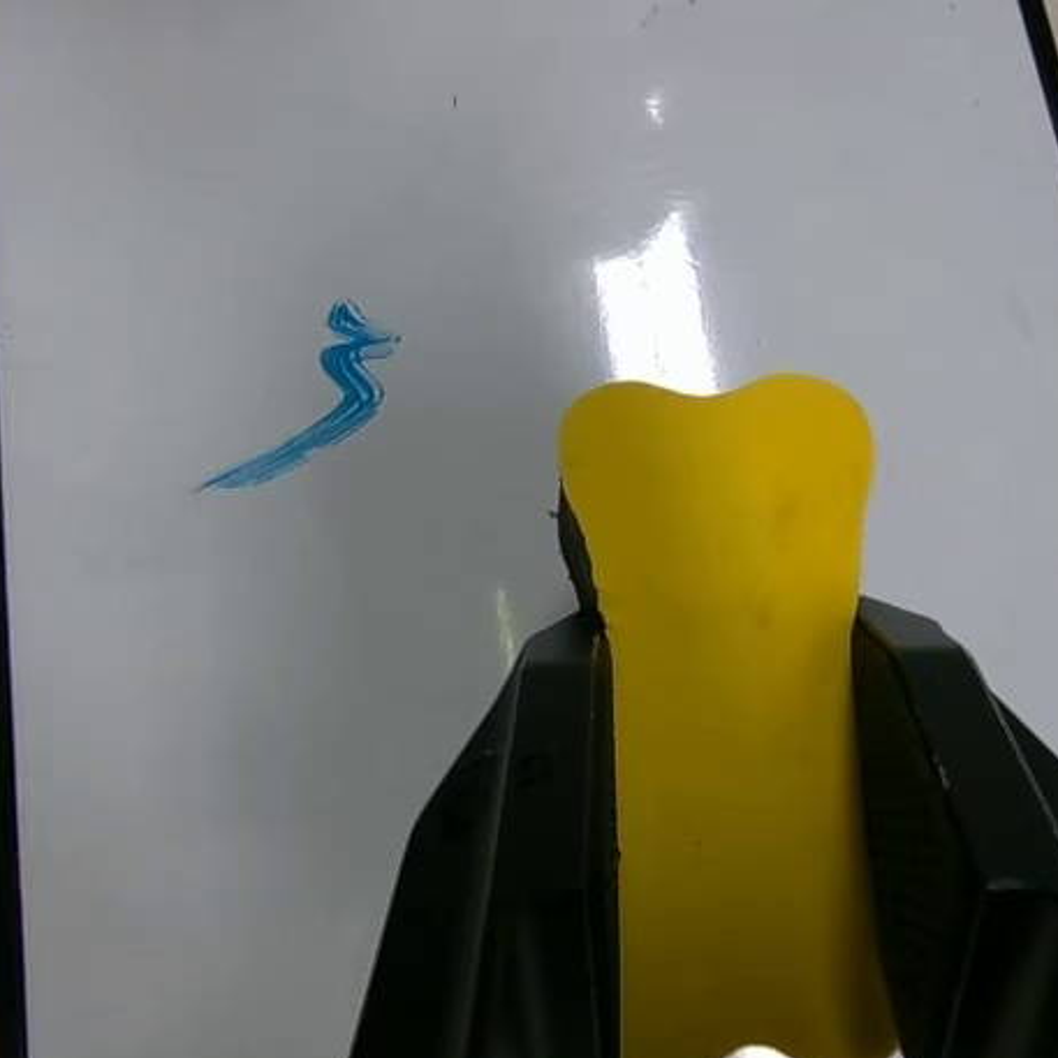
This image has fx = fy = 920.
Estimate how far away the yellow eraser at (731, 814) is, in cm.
8.5
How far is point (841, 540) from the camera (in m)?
0.090
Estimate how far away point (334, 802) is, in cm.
14.0
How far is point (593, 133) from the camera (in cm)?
16.1
